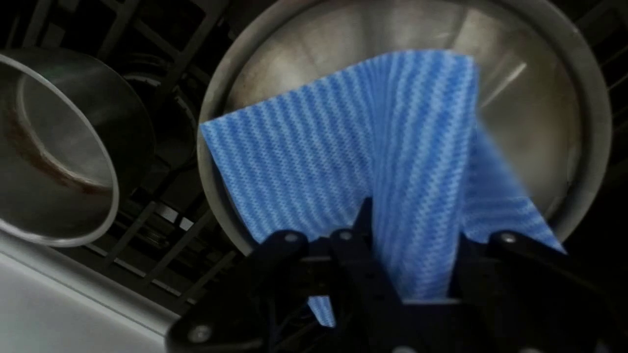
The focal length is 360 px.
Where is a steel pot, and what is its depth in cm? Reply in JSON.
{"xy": [98, 108], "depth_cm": 24.8}
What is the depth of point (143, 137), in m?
0.293
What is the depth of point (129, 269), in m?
0.450
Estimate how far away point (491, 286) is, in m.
0.093
